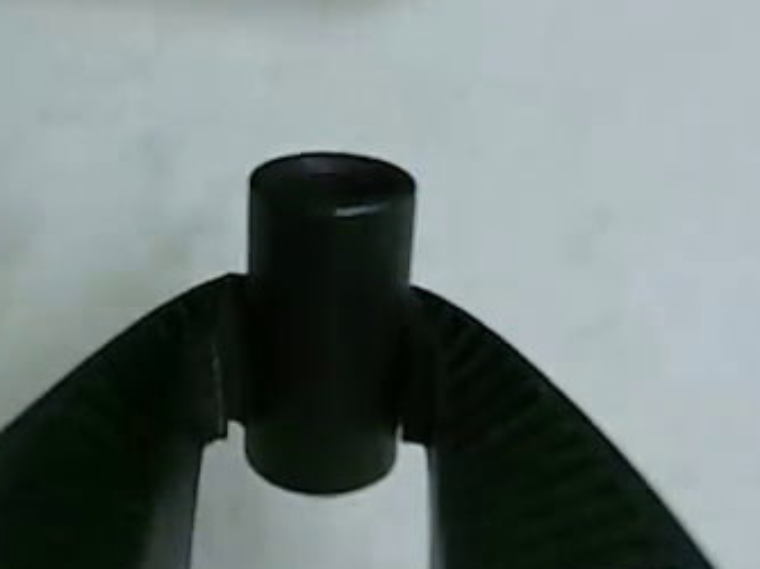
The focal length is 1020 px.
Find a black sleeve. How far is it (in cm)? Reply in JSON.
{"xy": [333, 231], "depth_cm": 11.5}
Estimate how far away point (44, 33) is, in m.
0.258
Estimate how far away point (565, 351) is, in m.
0.198
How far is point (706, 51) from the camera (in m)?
0.239
